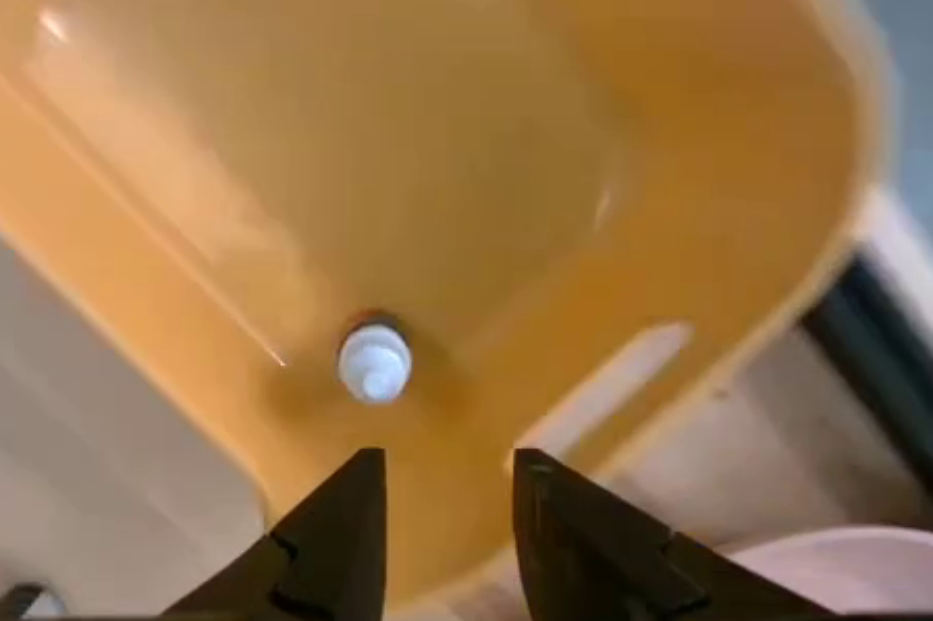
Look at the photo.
Prompt: How much approach distance remains between the fingertips and the white bottle cap?
a: 7 centimetres
b: 32 centimetres
c: 16 centimetres
Response: a: 7 centimetres

Prompt: Determine if the white bottle cap is positioned left of the end effector.
a: No
b: Yes
Response: b: Yes

